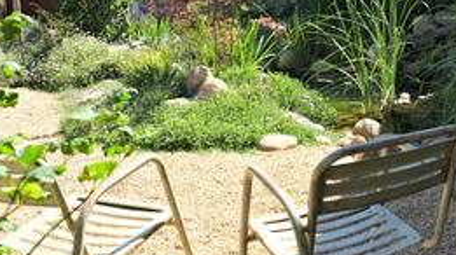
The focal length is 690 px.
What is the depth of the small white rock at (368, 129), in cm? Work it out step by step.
Opposite edges: (352, 128), (381, 128)
Actual size ≈ 20.5 cm
Apparent size = 381 - 352 = 29 px
Depth = focal length × actual size / apparent size = 690 × 20.5 / 29 = 487.8 cm
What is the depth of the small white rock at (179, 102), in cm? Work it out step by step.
Opposite edges: (164, 101), (191, 101)
Actual size ≈ 21.3 cm
Apparent size = 191 - 164 = 27 px
Depth = focal length × actual size / apparent size = 690 × 21.3 / 27 = 544.3 cm
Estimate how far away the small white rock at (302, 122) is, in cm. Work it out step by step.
Opposite edges: (285, 112), (325, 131)
Actual size ≈ 33.0 cm
Apparent size = √((325 - 285)² + (131 - 112)²) = 44 px
Depth = focal length × actual size / apparent size = 690 × 33.0 / 44 = 517.5 cm
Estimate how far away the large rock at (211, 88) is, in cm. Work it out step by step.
Opposite edges: (194, 97), (227, 85)
Actual size ≈ 28.3 cm
Apparent size = √((227 - 194)² + (97 - 85)²) = 35 px
Depth = focal length × actual size / apparent size = 690 × 28.3 / 35 = 557.9 cm
